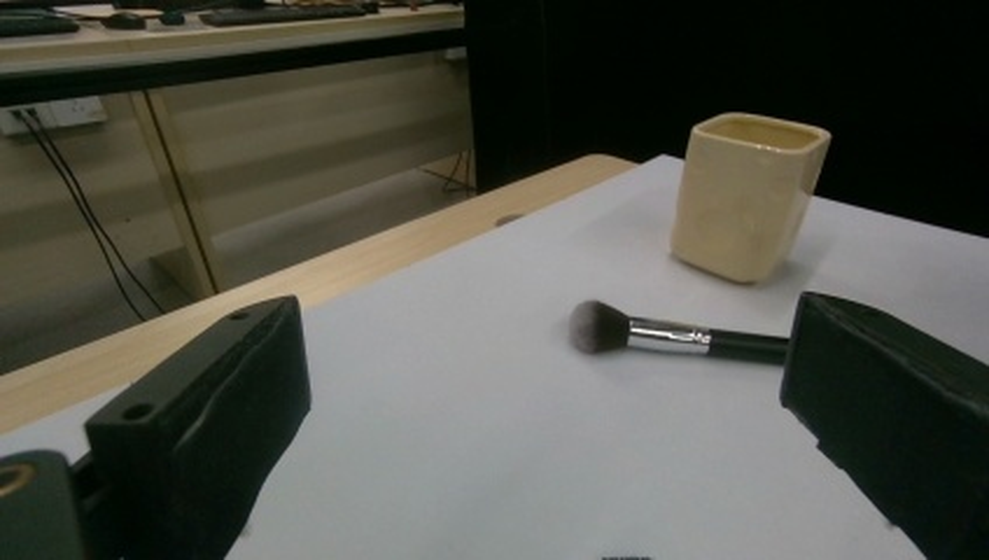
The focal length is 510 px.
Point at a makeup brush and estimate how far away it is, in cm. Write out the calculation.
Pixel: (605, 332)
Endpoints: (569, 326), (777, 337)
Span in pixels = √((777 - 569)² + (337 - 326)²) = 208 px
Real span ≈ 12.9 cm
Distance from the camera = focal length × real span / span in pixels = 510 × 12.9 / 208 = 31.6 cm
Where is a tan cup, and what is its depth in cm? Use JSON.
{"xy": [754, 162], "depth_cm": 34.3}
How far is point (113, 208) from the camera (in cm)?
118.9
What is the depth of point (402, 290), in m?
0.39
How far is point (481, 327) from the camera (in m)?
0.35
